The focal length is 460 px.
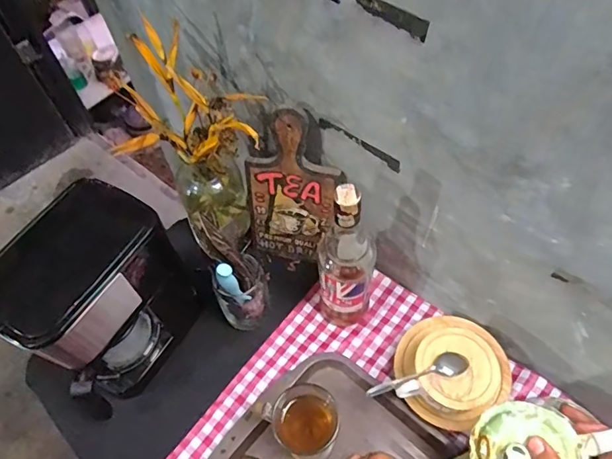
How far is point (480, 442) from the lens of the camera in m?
0.454

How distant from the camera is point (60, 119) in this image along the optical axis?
2.109 metres

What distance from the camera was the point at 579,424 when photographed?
1.497 feet

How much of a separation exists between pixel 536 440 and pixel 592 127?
0.278 m

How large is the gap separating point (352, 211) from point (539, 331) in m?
0.310

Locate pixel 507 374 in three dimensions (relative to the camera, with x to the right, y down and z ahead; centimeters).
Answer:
(28.0, 20.2, 64.0)

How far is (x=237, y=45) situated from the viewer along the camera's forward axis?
2.021 feet

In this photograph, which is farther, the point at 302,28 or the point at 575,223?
the point at 302,28

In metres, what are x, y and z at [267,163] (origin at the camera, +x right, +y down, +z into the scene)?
(-0.055, -0.094, 0.662)

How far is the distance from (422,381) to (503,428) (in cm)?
13.4

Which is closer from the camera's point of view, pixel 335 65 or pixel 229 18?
pixel 335 65

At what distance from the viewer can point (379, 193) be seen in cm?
62.9

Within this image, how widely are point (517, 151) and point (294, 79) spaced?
0.944ft

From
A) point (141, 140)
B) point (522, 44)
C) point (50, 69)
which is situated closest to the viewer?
point (522, 44)

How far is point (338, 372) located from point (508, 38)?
19.76 inches

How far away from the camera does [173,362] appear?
0.701m

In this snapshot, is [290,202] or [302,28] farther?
[290,202]

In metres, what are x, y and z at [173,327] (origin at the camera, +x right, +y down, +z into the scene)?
(-0.204, 0.150, 0.709)

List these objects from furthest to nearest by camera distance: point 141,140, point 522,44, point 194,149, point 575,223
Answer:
point 194,149 > point 141,140 > point 575,223 > point 522,44

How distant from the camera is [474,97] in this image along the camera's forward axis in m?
0.415

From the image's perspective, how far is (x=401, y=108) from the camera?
0.492m

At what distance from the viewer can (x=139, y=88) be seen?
1.001 meters

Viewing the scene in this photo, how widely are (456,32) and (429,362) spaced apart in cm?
38.4
